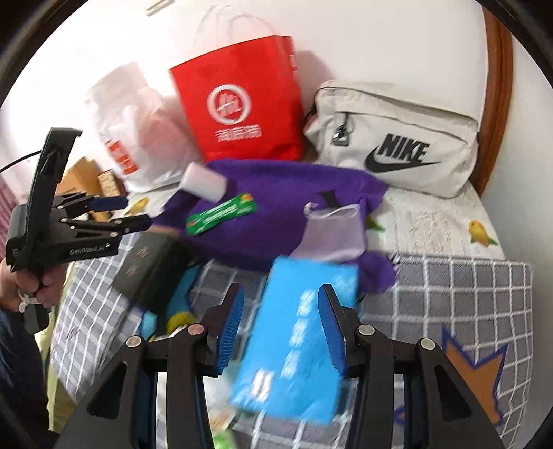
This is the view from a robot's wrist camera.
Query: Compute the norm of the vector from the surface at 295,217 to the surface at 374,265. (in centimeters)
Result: 14.7 centimeters
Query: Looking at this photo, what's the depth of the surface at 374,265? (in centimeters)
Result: 23.4 centimeters
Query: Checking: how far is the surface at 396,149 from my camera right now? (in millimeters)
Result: 299 millimeters
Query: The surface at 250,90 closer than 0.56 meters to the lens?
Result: Yep
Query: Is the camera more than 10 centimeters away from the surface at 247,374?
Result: Yep
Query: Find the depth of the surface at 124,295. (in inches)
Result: 8.4 inches
